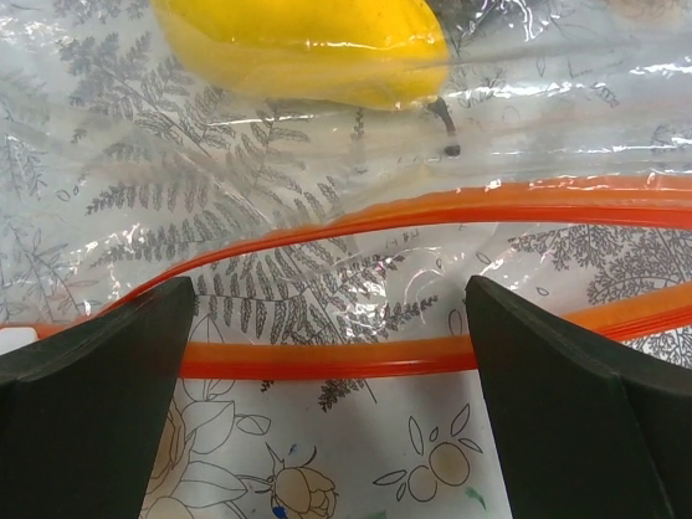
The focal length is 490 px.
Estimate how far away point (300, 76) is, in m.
0.135
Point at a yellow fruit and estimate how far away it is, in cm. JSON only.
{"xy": [277, 10], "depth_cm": 11.5}
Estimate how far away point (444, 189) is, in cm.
16.3
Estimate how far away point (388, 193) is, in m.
0.162
